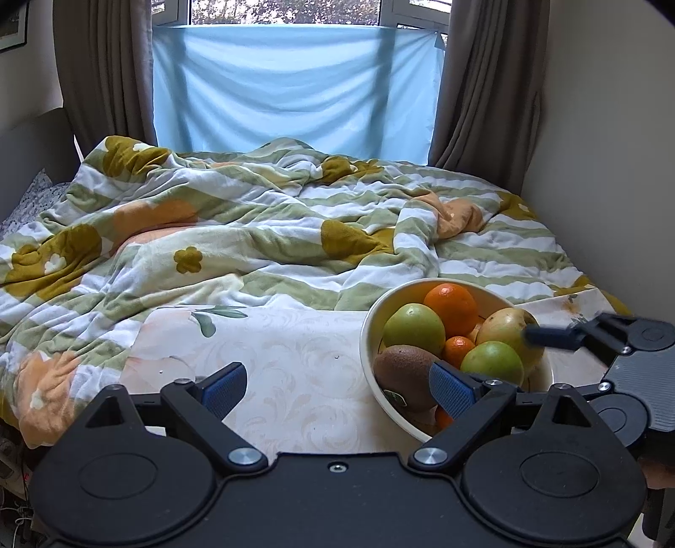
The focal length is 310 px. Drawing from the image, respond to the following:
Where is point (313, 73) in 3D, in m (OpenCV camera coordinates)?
(-0.105, -0.947, 1.107)

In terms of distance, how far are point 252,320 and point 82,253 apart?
0.67 m

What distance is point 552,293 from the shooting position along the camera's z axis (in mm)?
580

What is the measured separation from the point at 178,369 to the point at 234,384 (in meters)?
0.17

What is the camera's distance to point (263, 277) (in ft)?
2.08

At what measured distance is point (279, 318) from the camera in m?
0.33

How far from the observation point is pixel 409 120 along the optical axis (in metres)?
1.27

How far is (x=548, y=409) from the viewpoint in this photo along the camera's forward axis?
0.07 metres

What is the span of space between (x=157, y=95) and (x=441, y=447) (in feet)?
5.17

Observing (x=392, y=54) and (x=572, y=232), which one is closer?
(x=572, y=232)

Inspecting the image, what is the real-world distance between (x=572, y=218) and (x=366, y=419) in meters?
1.13

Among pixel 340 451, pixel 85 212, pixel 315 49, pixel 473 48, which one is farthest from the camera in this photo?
pixel 315 49

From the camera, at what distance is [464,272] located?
71.1 centimetres

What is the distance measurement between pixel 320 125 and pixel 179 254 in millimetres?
977

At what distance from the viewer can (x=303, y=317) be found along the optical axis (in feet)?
1.09

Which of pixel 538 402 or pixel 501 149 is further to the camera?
pixel 501 149

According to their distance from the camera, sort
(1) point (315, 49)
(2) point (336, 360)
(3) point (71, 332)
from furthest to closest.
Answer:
(1) point (315, 49)
(3) point (71, 332)
(2) point (336, 360)

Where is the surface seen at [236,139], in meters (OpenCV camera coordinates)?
(-0.467, -0.713, 1.271)

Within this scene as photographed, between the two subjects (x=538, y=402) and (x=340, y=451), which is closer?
(x=538, y=402)

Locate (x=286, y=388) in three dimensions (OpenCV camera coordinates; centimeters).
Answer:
(-4.5, 8.2, 26.3)

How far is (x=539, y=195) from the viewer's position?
1.08 m

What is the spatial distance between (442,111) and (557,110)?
1.649ft

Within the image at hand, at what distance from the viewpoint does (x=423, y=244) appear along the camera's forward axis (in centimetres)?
67.1
